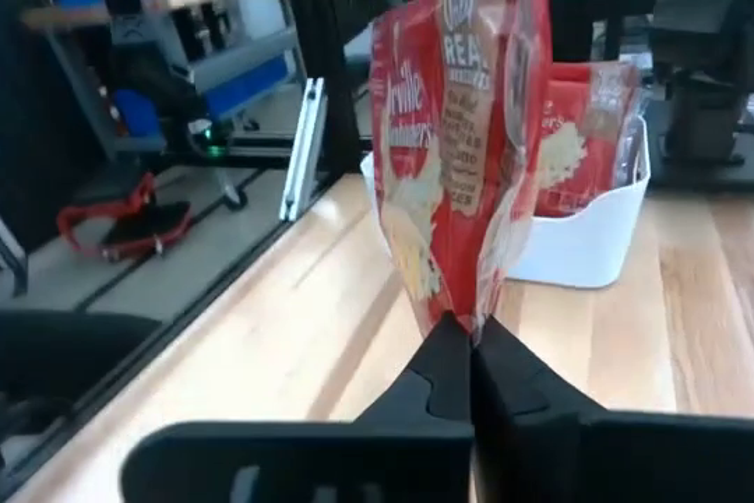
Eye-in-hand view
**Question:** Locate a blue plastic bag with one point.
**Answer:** Not visible

**Question:** Find any bag. Give the pixel, then the depth in millimetres.
**Answer:** x=458, y=154, 96mm

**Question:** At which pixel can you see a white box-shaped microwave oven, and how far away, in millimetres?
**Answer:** Not visible

